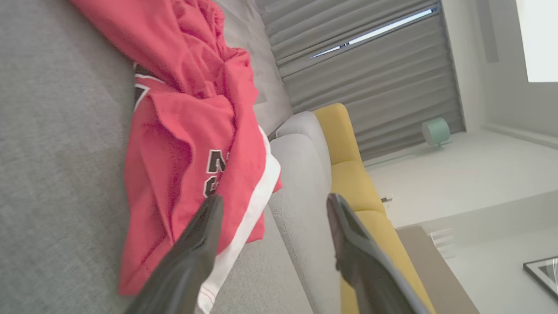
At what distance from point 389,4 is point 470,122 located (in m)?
1.758

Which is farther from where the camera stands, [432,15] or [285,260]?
[432,15]

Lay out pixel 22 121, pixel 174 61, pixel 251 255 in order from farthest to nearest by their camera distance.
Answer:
pixel 251 255 > pixel 174 61 > pixel 22 121

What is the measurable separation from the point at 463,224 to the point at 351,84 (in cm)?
220.8

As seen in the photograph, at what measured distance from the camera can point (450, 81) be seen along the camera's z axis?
10.912 feet

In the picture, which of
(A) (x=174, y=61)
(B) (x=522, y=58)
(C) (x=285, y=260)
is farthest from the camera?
(B) (x=522, y=58)

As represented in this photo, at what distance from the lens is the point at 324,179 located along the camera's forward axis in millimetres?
1468

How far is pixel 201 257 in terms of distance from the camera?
0.075m

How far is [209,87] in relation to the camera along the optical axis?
217mm

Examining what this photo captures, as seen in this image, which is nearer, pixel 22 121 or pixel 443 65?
pixel 22 121

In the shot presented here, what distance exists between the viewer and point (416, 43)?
3282 mm

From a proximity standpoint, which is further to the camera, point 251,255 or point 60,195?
point 251,255

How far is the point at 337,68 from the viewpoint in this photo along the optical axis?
11.395ft

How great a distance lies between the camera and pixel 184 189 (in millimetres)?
160

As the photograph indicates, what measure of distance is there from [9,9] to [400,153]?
12.268 ft

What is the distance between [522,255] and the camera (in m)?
1.582

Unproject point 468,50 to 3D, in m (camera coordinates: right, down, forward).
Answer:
(2.202, -1.238, 3.170)

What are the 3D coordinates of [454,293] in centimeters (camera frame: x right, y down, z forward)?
(86.4, 66.9, 123.2)

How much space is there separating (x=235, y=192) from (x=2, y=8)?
167mm

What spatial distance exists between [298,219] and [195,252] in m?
0.644

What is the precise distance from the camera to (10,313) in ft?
0.306

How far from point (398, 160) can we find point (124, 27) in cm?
344.4

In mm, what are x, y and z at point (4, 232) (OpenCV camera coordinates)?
(-117, 32, 102)
